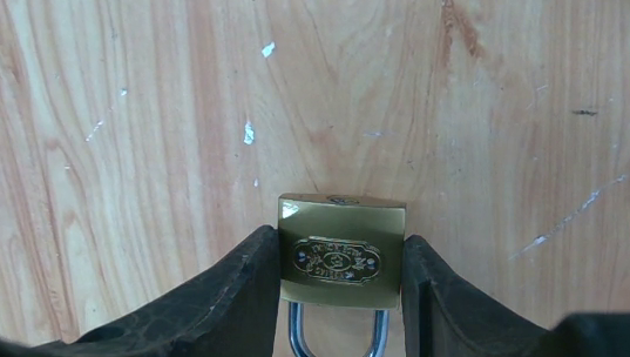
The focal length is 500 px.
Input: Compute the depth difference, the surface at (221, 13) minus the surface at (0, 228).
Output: -2.6 cm
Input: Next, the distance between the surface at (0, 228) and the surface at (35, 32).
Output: 6.7 cm
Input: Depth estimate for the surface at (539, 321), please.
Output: 16.4 cm
